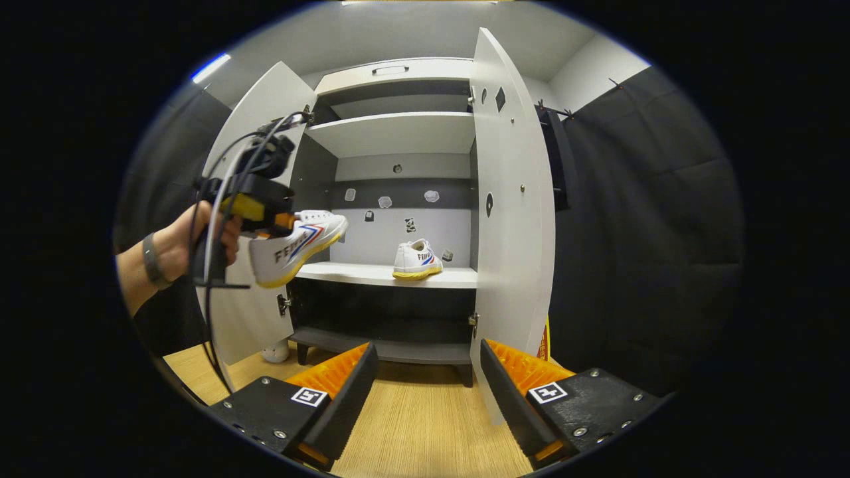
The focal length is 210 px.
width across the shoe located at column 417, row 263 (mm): 85
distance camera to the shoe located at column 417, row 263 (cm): 40.2
